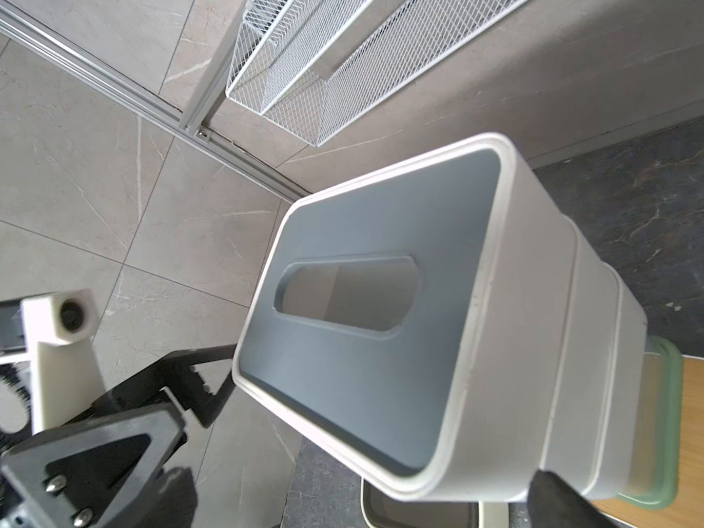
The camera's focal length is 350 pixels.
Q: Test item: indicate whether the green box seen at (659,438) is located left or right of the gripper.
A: right
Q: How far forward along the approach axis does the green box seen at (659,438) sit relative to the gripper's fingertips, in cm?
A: 12.8
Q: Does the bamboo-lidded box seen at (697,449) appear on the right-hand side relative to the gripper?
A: Yes
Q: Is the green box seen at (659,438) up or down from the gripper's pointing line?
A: down
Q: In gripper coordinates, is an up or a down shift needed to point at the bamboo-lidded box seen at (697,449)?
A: down
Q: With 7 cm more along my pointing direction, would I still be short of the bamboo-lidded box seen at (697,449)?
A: Yes
